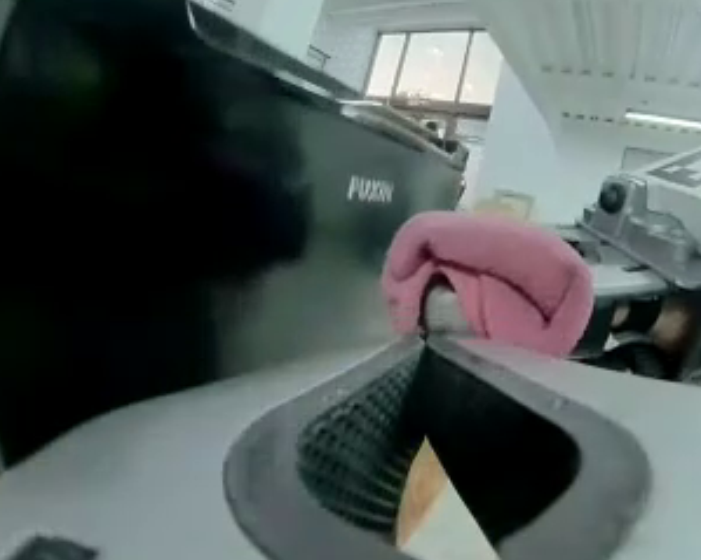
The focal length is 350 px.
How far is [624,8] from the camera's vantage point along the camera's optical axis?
1.649m

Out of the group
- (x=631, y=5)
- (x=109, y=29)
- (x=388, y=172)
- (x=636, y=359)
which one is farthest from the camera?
(x=631, y=5)

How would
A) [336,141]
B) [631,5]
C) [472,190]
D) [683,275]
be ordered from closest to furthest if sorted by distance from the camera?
1. [683,275]
2. [336,141]
3. [631,5]
4. [472,190]

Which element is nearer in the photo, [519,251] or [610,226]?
[519,251]

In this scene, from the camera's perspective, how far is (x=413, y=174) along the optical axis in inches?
11.16

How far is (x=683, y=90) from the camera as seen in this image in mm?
2457

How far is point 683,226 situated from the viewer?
0.124 metres

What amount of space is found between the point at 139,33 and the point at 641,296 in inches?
9.19

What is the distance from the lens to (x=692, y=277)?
115 mm

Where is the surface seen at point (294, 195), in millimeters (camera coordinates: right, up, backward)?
(-32, 46, -196)

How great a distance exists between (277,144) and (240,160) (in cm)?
2.2

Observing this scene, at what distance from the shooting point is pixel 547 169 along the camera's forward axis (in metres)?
4.986

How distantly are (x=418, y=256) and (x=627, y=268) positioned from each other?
0.336 ft

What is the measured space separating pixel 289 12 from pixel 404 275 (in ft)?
3.997

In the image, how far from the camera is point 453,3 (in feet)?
16.539

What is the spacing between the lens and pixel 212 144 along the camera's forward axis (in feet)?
0.489

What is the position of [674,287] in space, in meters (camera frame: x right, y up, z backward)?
(0.140, -0.014, -0.123)

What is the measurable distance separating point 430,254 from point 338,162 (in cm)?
10.7

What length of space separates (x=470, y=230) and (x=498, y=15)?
119.86 inches

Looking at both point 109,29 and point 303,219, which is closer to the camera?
point 109,29

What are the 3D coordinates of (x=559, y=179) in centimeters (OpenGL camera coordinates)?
(334.4, 147.2, -490.6)

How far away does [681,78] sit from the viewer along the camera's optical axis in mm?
2279

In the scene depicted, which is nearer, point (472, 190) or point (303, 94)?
point (303, 94)
